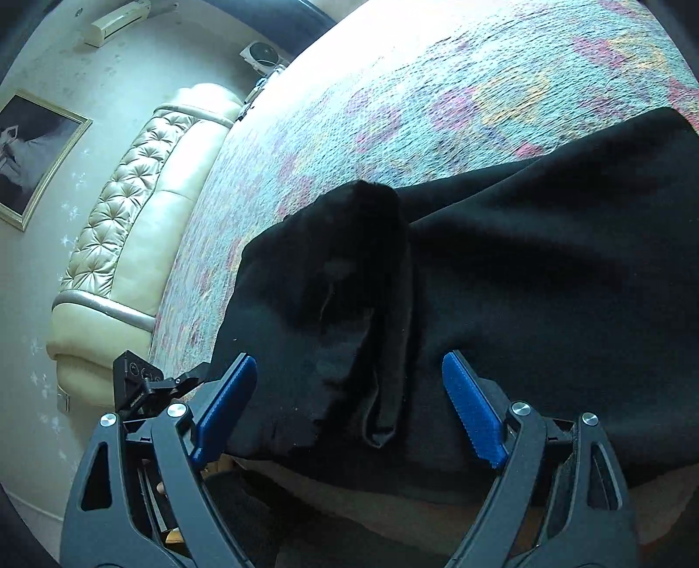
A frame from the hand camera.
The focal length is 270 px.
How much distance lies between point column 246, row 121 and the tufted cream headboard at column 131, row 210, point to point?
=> 0.78 m.
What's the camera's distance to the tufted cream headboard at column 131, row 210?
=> 1.00 m.
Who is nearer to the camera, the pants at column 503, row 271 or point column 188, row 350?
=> The pants at column 503, row 271.
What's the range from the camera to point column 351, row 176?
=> 0.28 m.
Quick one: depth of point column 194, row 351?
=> 0.49 m.
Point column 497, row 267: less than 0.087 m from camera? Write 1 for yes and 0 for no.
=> 0
